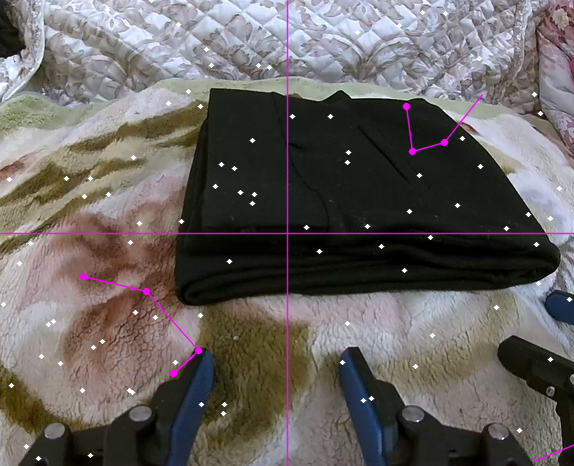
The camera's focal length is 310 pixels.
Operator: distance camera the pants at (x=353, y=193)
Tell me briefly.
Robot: 14.8 centimeters.
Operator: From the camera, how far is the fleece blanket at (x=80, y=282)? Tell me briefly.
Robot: It's 14.5 centimeters away.
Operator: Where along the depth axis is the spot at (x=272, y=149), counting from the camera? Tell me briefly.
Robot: The camera is 17.8 centimeters from the spot at (x=272, y=149).
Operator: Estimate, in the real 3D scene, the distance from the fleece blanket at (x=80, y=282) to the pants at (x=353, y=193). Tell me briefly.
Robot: ~15.9 centimeters
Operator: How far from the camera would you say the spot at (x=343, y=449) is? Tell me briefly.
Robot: 8.8 centimeters.
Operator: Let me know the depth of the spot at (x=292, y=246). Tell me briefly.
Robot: Roughly 12.3 centimeters.
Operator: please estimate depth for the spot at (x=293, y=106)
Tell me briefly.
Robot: The depth is 22.1 centimeters.
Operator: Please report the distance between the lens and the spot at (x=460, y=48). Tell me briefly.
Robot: 36.8 centimeters.
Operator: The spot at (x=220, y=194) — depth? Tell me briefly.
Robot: It's about 12.7 centimeters away.
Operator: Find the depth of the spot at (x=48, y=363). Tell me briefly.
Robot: Around 10.6 centimeters.
